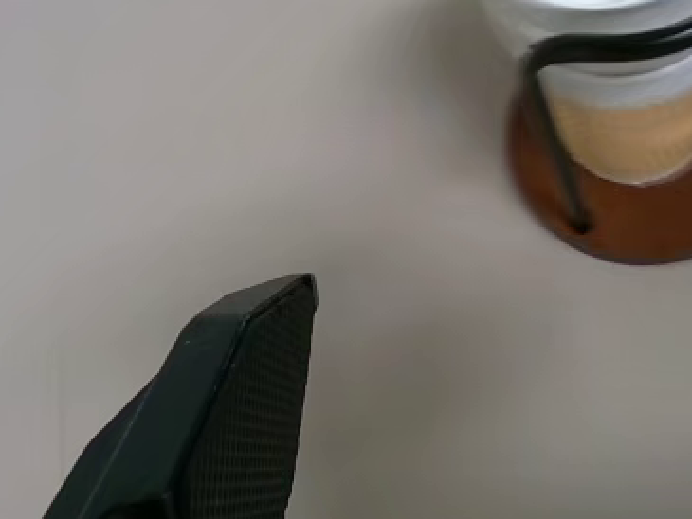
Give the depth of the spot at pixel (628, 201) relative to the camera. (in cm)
25.4 cm
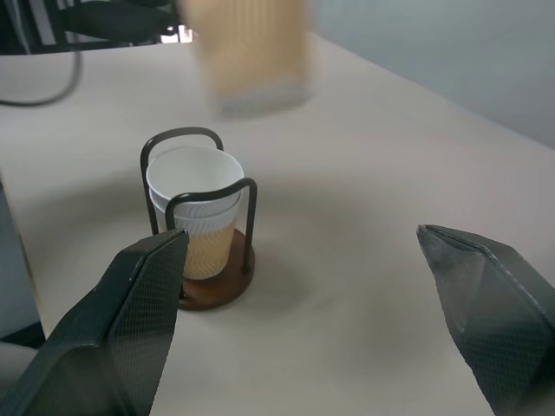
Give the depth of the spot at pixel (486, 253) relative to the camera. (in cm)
7.3 cm
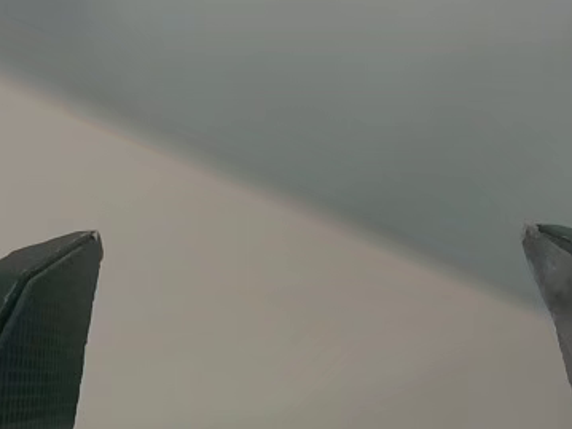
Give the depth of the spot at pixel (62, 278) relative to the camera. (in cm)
8.4 cm
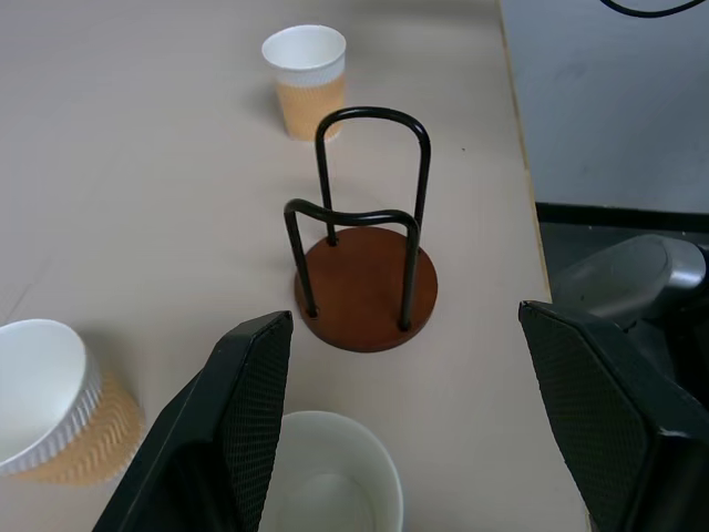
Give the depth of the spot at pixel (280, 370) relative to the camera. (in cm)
9.4 cm
